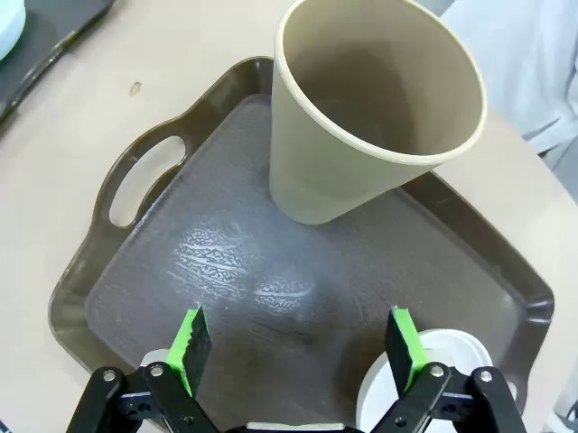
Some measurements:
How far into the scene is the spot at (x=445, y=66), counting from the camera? Somewhere near 11.7 centimetres.
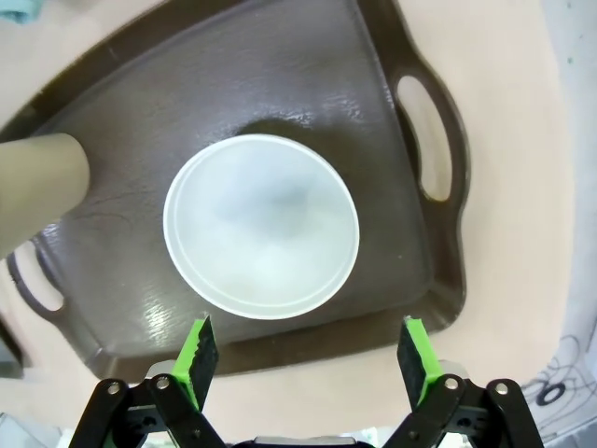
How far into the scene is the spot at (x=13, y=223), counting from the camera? Somewhere near 16.5 centimetres.
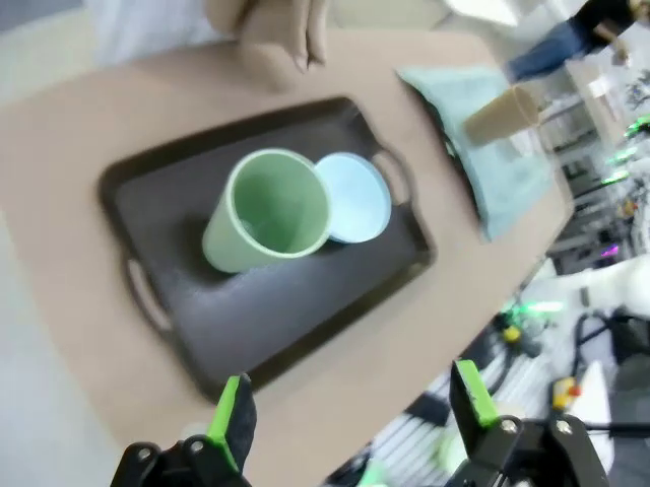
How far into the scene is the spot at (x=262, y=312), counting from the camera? Somewhere near 41.6 centimetres.
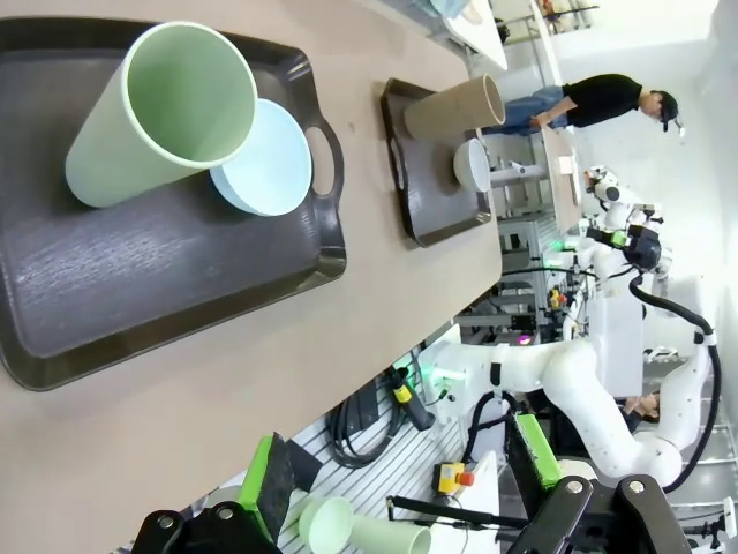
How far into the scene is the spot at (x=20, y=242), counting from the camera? Somewhere near 22.2 centimetres.
